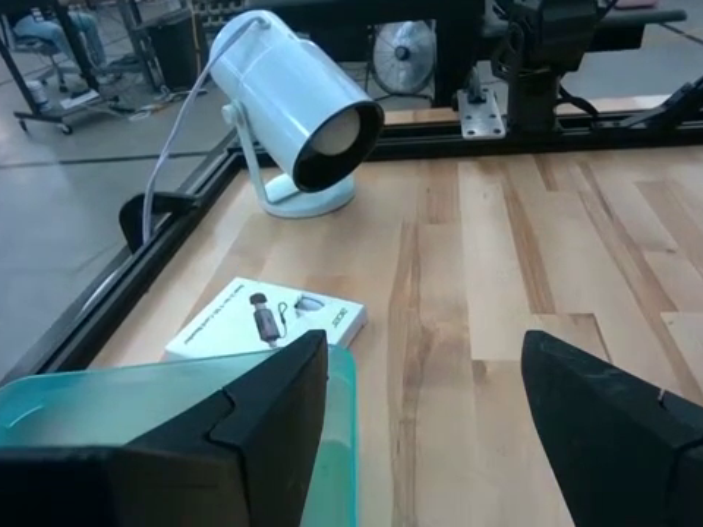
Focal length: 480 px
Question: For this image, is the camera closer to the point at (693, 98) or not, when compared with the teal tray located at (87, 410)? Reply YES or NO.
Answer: NO

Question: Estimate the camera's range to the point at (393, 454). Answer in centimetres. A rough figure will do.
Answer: Roughly 27 centimetres.

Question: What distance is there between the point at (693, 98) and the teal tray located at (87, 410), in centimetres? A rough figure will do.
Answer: roughly 63 centimetres

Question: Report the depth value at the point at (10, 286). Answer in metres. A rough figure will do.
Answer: The camera is 2.22 metres from the point at (10, 286).

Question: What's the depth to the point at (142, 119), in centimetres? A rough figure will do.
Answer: The point at (142, 119) sits about 388 centimetres away.

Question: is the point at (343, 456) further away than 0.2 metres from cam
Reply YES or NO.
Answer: YES

